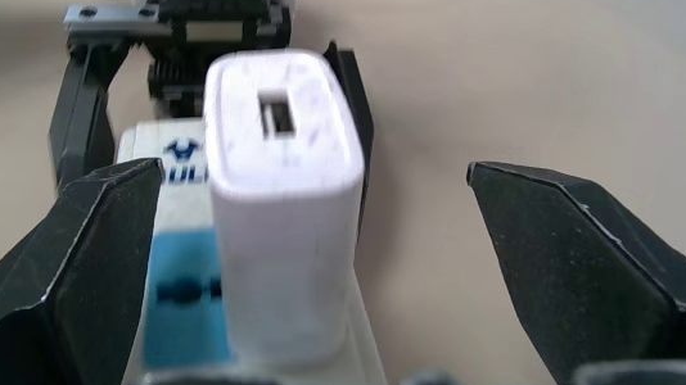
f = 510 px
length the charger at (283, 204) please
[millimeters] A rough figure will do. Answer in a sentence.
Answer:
The longest visible dimension of the charger at (283, 204) is 61 millimetres.
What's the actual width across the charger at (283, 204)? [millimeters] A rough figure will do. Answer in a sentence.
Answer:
In reality, the charger at (283, 204) is 24 millimetres wide.
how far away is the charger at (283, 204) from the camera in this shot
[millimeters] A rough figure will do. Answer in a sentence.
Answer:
The z-distance from the camera to the charger at (283, 204) is 81 millimetres.
